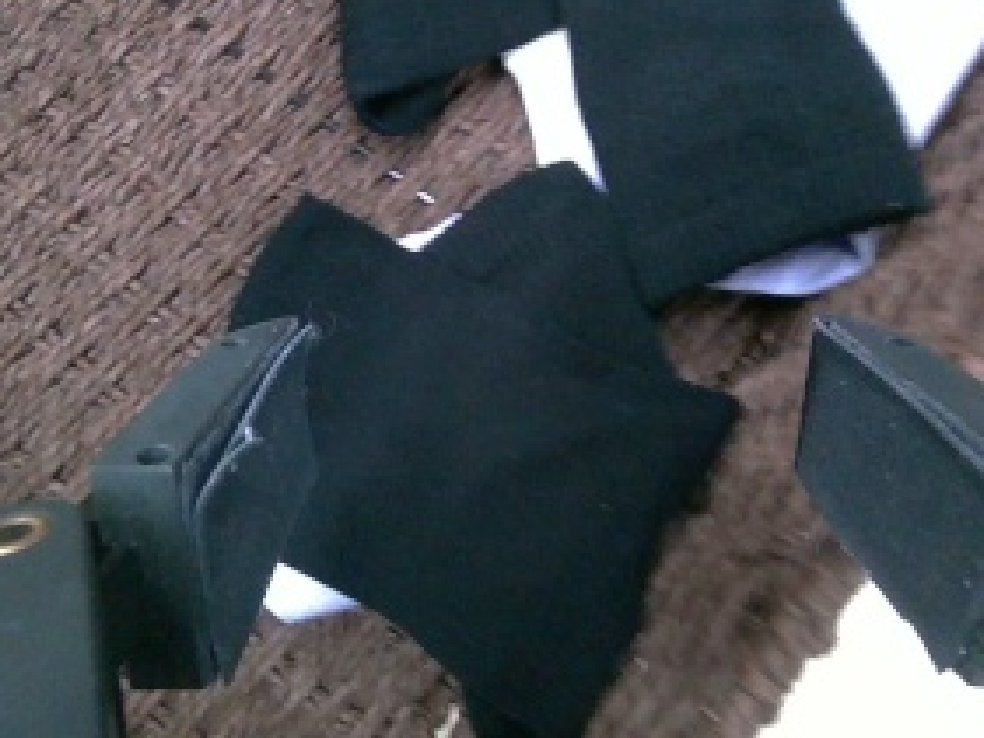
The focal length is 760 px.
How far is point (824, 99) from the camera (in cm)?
18.1
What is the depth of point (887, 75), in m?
0.20
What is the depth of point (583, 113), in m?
0.21
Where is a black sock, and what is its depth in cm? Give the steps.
Pixel: (516, 435)
Endpoints: (280, 232), (651, 562)
Apparent span = √((651 - 280)² + (562 - 232)²) = 497 px
Actual span ≈ 11.9 cm
Depth = focal length × actual span / apparent span = 760 × 11.9 / 497 = 18.2 cm
